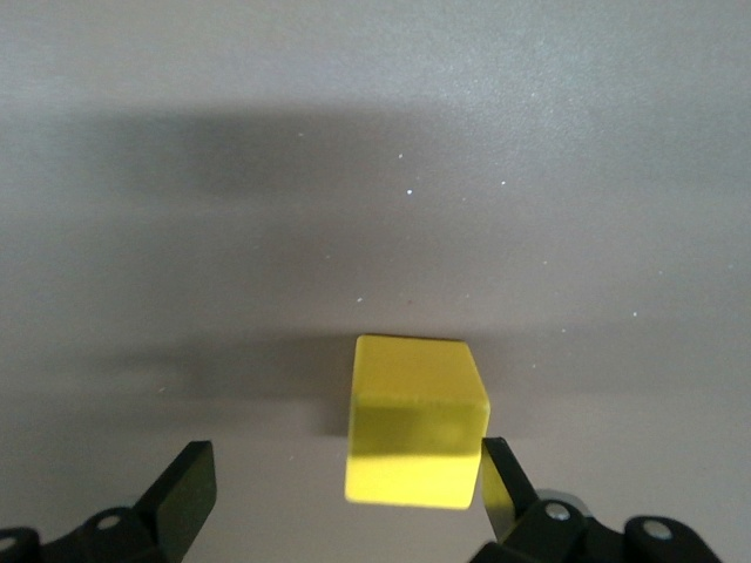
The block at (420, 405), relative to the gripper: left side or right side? right
